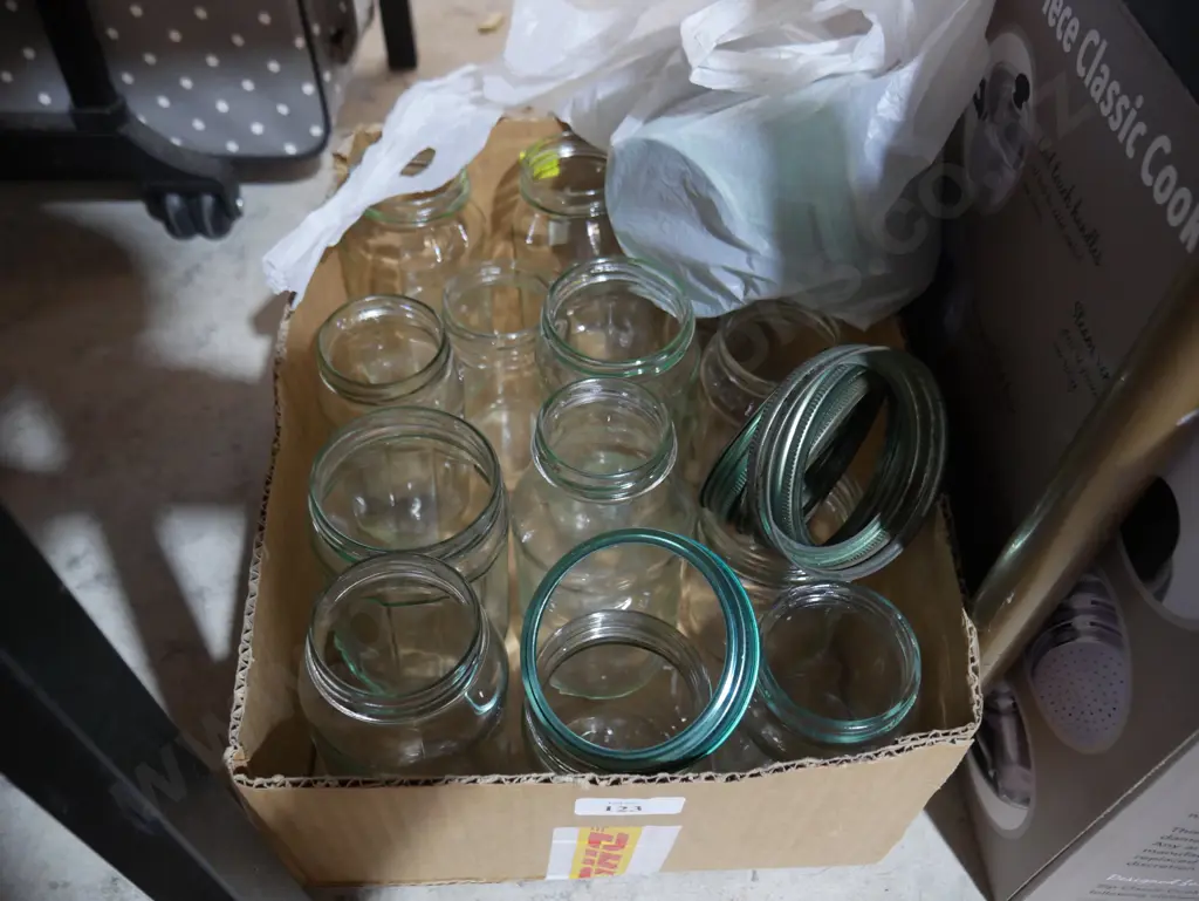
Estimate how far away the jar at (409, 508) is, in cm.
51.2
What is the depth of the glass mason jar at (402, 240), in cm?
59.4
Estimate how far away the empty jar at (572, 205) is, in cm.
60.9
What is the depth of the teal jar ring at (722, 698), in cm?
39.2
